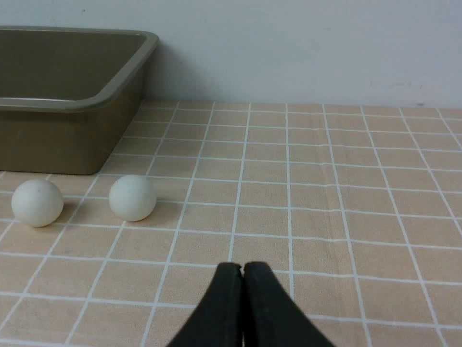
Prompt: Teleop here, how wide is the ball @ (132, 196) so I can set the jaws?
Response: Approximately 4.0 cm

